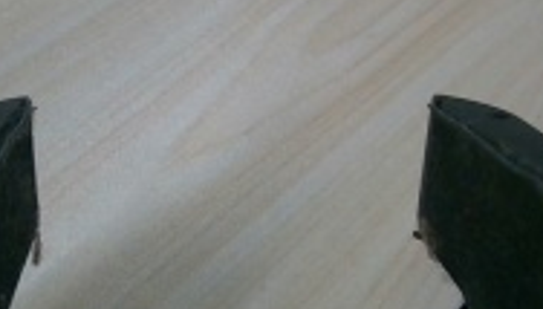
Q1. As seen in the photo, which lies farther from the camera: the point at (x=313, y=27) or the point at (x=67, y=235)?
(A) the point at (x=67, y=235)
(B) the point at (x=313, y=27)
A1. (B) the point at (x=313, y=27)

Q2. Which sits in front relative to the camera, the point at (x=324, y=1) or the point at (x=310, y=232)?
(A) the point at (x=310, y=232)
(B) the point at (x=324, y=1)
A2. (A) the point at (x=310, y=232)

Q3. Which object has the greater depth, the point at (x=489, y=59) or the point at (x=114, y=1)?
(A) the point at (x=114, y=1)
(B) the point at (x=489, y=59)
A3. (B) the point at (x=489, y=59)

